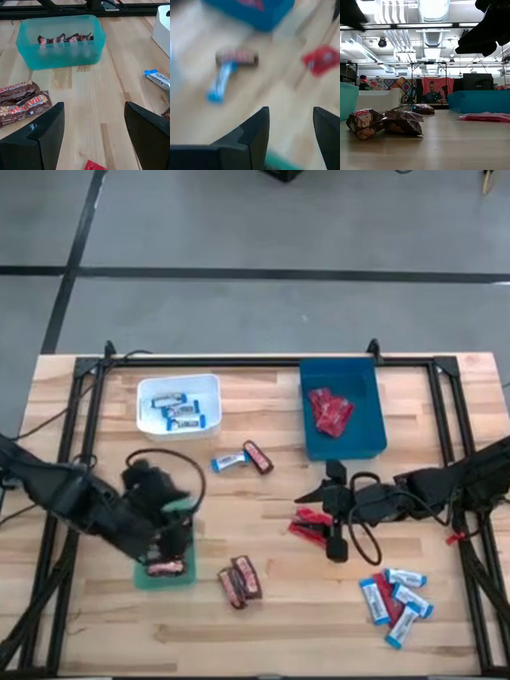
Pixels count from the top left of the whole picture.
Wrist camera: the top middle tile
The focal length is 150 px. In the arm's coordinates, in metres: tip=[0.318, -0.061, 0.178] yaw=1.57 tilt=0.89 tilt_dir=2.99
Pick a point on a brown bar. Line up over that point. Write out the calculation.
Brown bar: at (237, 56)
Where the gripper would land: (265, 150)
Error right in the picture ≈ -0.069 m
Error up in the picture ≈ 0.181 m
Picture right, in the arm's axes = (cos(yaw), sin(yaw)) = (cos(1.57), sin(1.57)) = (0.001, 1.000)
Picture up, in the arm's axes = (-sin(yaw), cos(yaw)) = (-1.000, 0.001)
Move = error right * picture right + error up * picture up = -0.069 * (0.001, 1.000) + 0.181 * (-1.000, 0.001) = (-0.181, -0.069) m
Target = tip + move = (0.318, -0.061) + (-0.181, -0.069) = (0.137, -0.130) m
Distance to move = sqrt((-0.181)^2 + (-0.069)^2) = 0.194 m
Lined up already (within 0.02 m)? 0.194 >= 0.02, so no
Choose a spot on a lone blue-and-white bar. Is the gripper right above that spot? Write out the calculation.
Lone blue-and-white bar: at (220, 86)
Where the gripper would land: (265, 150)
Error right in the picture ≈ -0.094 m
Error up in the picture ≈ 0.112 m
Picture right, in the arm's axes = (cos(yaw), sin(yaw)) = (cos(1.57), sin(1.57)) = (0.001, 1.000)
Picture up, in the arm's axes = (-sin(yaw), cos(yaw)) = (-1.000, 0.001)
Move = error right * picture right + error up * picture up = -0.094 * (0.001, 1.000) + 0.112 * (-1.000, 0.001) = (-0.112, -0.094) m
Target = tip + move = (0.318, -0.061) + (-0.112, -0.094) = (0.206, -0.155) m
Distance to move = sqrt((-0.112)^2 + (-0.094)^2) = 0.146 m
Lined up (within 0.02 m)? 0.146 >= 0.02, so no
